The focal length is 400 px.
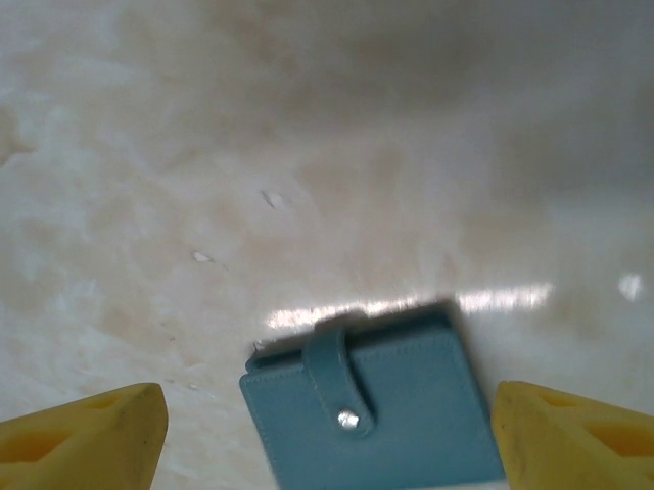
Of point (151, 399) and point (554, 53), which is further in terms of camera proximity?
point (554, 53)

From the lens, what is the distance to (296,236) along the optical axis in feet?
0.570

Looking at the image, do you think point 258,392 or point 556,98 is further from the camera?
point 258,392

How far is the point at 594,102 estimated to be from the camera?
0.126 metres

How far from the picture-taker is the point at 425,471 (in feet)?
0.557

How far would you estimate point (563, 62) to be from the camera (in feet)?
0.410

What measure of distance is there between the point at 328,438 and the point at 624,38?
18.2 cm

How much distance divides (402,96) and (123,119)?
12.6 centimetres

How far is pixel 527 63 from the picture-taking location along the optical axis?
0.128 m

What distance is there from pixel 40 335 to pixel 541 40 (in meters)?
0.306

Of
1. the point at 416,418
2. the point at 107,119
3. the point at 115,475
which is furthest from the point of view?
the point at 107,119

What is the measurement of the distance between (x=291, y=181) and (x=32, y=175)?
149 mm

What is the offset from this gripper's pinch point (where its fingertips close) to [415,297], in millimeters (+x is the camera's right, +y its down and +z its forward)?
(36, -15, 73)

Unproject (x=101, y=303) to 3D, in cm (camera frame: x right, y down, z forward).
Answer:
(-12.8, 3.1, 22.7)

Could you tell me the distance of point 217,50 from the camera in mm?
158

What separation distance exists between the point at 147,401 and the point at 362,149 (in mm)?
111

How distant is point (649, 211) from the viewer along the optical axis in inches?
5.15

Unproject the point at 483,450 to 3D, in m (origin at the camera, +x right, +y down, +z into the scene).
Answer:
(0.063, 0.080, 0.159)

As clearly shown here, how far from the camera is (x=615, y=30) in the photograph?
0.390ft

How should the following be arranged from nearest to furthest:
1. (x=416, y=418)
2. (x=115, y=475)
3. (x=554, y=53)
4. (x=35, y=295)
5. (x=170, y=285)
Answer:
1. (x=115, y=475)
2. (x=554, y=53)
3. (x=416, y=418)
4. (x=170, y=285)
5. (x=35, y=295)

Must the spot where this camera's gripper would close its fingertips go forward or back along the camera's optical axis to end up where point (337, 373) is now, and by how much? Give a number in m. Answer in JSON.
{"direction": "forward", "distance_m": 0.071}

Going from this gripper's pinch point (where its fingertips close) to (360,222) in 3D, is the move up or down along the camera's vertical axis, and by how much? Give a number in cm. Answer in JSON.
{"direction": "up", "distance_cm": 4.6}

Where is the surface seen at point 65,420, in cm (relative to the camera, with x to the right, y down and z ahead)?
(-4.7, 3.1, 7.2)

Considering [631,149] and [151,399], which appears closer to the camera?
[151,399]

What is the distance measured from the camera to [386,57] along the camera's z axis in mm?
140

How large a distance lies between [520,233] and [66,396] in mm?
294

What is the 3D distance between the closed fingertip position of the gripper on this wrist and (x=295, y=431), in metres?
0.104
